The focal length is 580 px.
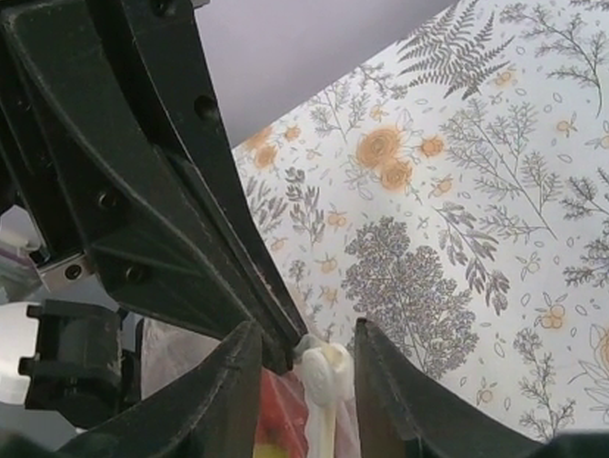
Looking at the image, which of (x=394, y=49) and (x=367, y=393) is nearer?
(x=367, y=393)

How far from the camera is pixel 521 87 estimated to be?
0.474m

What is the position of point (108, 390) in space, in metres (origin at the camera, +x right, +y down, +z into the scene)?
(-0.152, 0.125, 0.443)

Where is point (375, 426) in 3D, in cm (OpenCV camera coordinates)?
(1.2, 3.4, 9.6)

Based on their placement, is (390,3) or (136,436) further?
(390,3)

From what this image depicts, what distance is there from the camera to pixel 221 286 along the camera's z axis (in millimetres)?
164

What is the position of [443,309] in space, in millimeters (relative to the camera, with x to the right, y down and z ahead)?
(102, 59, 418)

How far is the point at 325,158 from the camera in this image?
57.0cm

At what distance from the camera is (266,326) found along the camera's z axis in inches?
6.36

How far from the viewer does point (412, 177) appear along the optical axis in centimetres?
49.5

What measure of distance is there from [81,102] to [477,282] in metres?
0.322

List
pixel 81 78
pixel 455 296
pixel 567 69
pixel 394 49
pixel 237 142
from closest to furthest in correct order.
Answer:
pixel 81 78
pixel 455 296
pixel 567 69
pixel 394 49
pixel 237 142

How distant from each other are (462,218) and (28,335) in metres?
0.338

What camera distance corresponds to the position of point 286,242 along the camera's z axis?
1.792ft

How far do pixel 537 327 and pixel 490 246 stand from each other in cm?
7.2

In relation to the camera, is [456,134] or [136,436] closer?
[136,436]

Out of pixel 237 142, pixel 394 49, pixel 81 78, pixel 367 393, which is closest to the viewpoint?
pixel 367 393

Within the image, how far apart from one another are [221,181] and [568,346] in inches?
10.96

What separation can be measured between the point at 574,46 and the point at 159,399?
474 mm

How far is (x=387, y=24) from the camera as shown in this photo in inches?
24.58

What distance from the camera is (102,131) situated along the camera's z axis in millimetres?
164

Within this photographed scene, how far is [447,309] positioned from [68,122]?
0.319 metres

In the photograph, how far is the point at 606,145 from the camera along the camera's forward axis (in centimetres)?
40.6
